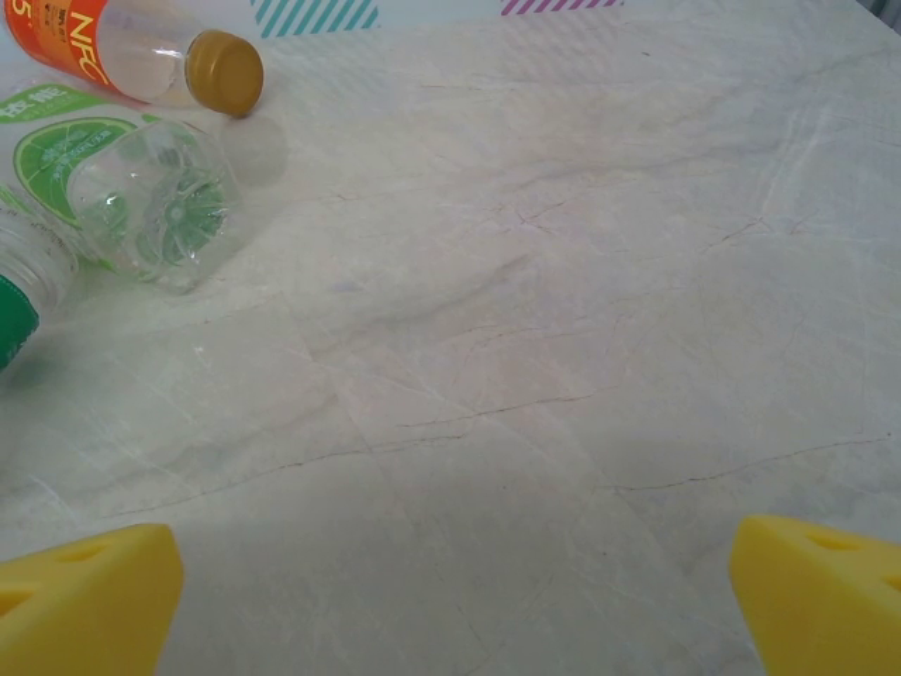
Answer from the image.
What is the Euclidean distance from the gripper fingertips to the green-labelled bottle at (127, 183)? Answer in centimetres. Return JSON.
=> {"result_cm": 18.3}
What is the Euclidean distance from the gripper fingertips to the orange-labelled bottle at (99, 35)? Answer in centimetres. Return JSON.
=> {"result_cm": 33.9}
